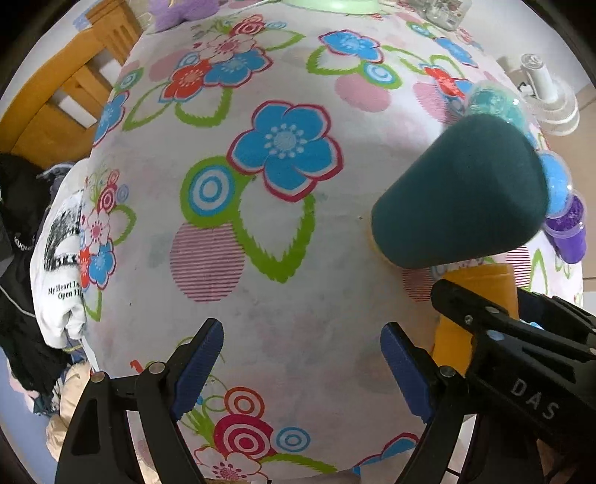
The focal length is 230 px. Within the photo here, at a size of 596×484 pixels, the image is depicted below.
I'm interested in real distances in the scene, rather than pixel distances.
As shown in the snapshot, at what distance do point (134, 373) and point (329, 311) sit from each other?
173 mm

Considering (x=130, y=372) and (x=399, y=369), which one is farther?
(x=130, y=372)

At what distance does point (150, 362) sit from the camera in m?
0.14

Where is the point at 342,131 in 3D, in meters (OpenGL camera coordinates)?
(0.033, 0.102, -0.160)

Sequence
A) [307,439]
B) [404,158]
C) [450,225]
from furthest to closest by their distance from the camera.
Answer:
1. [404,158]
2. [307,439]
3. [450,225]

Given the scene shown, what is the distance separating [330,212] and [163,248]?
0.411 feet

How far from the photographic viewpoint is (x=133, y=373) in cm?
13.9

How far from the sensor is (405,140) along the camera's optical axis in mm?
161

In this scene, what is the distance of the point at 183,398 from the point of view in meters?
0.06

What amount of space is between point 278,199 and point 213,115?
103 mm

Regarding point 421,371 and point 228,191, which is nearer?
point 421,371

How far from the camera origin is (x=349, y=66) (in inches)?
6.62

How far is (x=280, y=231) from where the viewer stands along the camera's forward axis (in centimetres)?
15.2

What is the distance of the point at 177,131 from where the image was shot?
0.519 feet

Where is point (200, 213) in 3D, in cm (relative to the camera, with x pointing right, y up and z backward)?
(-7.2, 3.3, -15.2)

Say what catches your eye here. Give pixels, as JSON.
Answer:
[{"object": "wooden chair", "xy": [51, 134]}, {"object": "green dish", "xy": [330, 6]}]

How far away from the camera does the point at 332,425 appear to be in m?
0.14

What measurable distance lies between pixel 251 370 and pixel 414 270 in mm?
135
